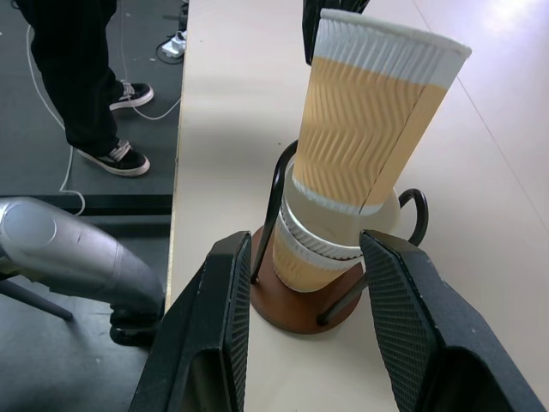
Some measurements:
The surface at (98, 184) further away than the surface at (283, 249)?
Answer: yes
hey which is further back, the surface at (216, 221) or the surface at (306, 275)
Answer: Comparing how far the surface at (216, 221) and the surface at (306, 275) are from the camera, the farther is the surface at (216, 221).
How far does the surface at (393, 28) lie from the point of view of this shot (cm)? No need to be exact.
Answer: The picture puts the surface at (393, 28) at a depth of 12 centimeters.
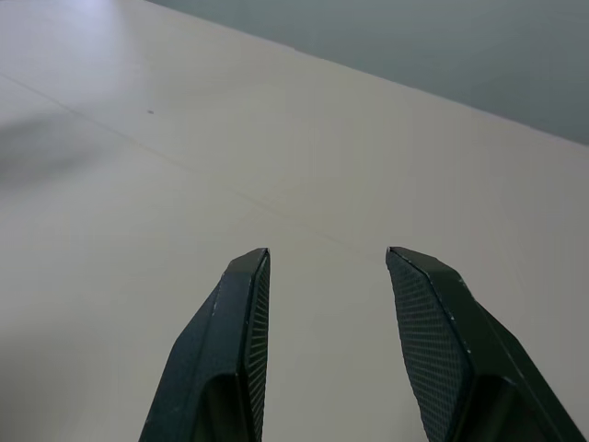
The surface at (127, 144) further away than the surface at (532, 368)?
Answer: yes
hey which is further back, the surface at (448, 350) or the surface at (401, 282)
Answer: Comparing how far the surface at (448, 350) and the surface at (401, 282) are from the camera, the farther is the surface at (401, 282).
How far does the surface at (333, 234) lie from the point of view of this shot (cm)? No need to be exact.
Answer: The picture puts the surface at (333, 234) at a depth of 31 centimeters.
